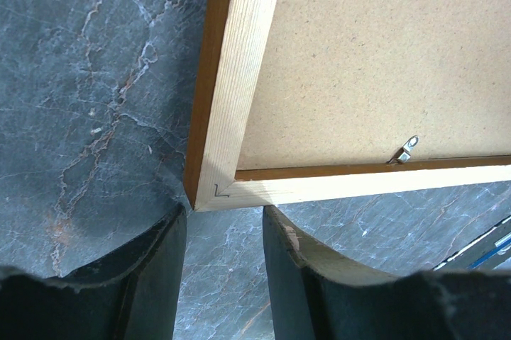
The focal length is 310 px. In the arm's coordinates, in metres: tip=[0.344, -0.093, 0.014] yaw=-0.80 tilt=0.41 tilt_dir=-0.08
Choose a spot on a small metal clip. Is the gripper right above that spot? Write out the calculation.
Small metal clip: pixel (402, 156)
Going straight down, the gripper lands at: (217, 200)
Gap right in the picture ≈ 0.100 m
Gap up in the picture ≈ 0.013 m
Picture right, in the arm's axes = (cos(yaw), sin(yaw)) = (cos(-0.80), sin(-0.80)) = (0.697, -0.717)
Picture up, in the arm's axes = (-sin(yaw), cos(yaw)) = (0.717, 0.697)
Move = gap right × picture right + gap up × picture up = 0.100 × (0.697, -0.717) + 0.013 × (0.717, 0.697) = (0.079, -0.063) m
Target = tip + move = (0.344, -0.093) + (0.079, -0.063) = (0.423, -0.156) m
Length of the move = √(0.079² + (-0.063)²) = 0.101 m
Lined up (within 0.02 m)? 0.101 ≥ 0.02, so no
